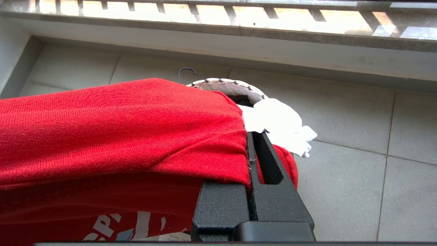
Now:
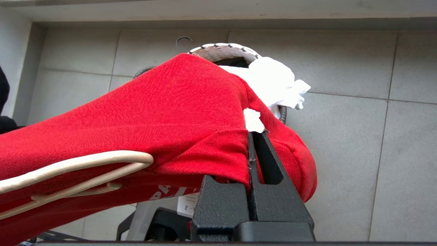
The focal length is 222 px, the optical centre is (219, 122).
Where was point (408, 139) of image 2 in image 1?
[408, 199]
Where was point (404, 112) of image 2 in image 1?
[403, 170]
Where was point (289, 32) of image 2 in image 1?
[290, 77]
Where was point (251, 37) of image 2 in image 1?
[253, 78]
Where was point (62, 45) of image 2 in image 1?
[57, 61]
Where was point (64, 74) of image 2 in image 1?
[52, 90]
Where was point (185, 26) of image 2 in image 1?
[187, 59]
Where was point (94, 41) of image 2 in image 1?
[92, 62]
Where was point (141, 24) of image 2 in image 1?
[143, 51]
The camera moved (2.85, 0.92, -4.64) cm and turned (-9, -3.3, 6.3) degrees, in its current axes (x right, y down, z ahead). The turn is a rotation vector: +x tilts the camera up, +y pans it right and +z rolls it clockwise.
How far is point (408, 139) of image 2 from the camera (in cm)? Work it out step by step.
Match in image 1: (408, 199)
Lens distortion: small
Corrected for the turn = (408, 199) rotated by (9, 3.3, -6.3) degrees = (430, 143)
Shift in x = 430 - 408 = 22 px
Pixels from centre = 430 - 219 = 211 px
Depth = (focal length * move right - pixels from centre * move ahead) / shift = (222 * 2.85 - 211 * (-4.64)) / 22 = (632.7 - (-979.04)) / 22 = 1611.74 / 22 = 73.3 cm
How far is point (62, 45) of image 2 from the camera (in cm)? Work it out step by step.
Match in image 1: (57, 61)
Lens distortion: small
Corrected for the turn = (57, 61) rotated by (9, 3.3, -6.3) degrees = (61, 43)
Shift in y = 43 - 45 = -2 px, too small to triangulate
Estimated depth: about 131.7 cm
